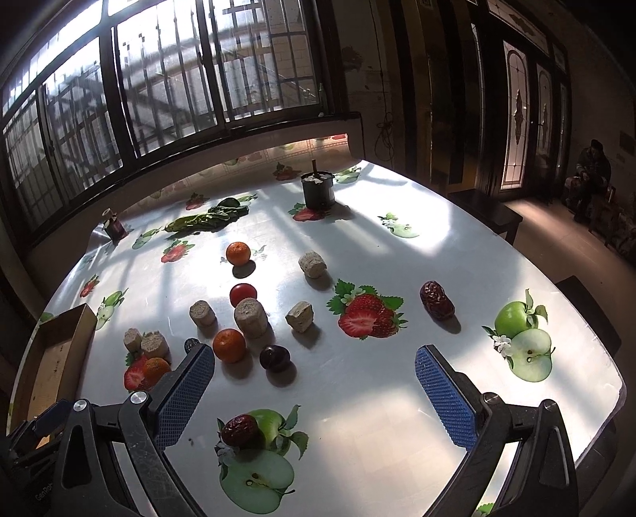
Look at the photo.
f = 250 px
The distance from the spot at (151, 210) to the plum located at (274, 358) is 0.680 m.
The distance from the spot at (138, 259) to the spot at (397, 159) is 1.450 m.
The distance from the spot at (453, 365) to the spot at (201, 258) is 0.376 m.
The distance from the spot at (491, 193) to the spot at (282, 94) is 2.072 m.
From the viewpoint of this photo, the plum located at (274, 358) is 0.197 m away.
